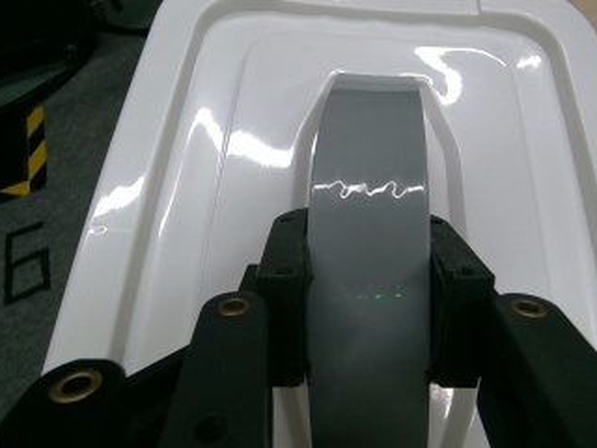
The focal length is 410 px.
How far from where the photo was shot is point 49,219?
113.5 cm

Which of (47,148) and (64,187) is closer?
(64,187)

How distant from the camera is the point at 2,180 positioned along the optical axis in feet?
3.978

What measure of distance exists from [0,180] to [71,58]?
0.527 meters

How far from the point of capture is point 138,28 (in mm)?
1512

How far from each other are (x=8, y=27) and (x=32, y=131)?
336 mm

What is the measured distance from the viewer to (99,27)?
1532 millimetres

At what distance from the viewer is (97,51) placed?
1489 millimetres

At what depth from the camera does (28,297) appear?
1024 millimetres

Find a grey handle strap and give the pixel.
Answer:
[368,243]

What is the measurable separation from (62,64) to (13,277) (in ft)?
2.679

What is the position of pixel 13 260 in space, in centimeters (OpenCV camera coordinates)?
(-72.9, 9.4, 108.4)

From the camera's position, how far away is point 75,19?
140.7 centimetres

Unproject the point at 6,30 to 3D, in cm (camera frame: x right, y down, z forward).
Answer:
(-91.2, -60.6, 132.4)

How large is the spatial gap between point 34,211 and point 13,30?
630mm

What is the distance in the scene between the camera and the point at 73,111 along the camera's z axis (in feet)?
4.405

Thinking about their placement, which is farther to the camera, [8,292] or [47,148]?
[47,148]

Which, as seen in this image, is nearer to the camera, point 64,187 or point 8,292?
point 8,292
